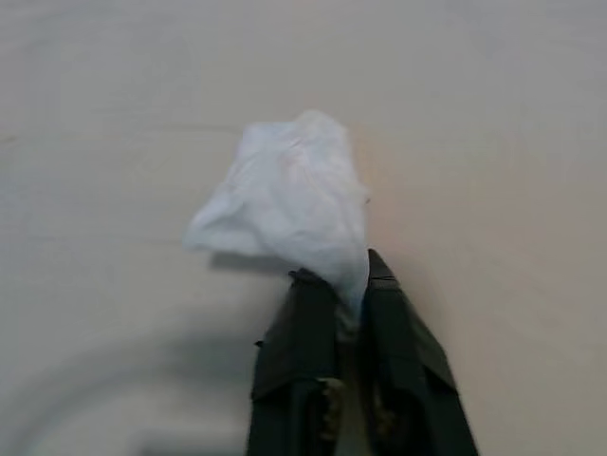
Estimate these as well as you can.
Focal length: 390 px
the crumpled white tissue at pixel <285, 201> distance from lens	3.7 inches
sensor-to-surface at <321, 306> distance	2.8 inches
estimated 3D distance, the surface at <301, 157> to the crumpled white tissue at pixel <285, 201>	0.4 inches
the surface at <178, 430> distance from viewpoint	3.4 inches
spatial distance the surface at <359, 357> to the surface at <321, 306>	0.5 inches
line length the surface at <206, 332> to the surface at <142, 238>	1.4 inches
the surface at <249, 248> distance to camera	3.5 inches
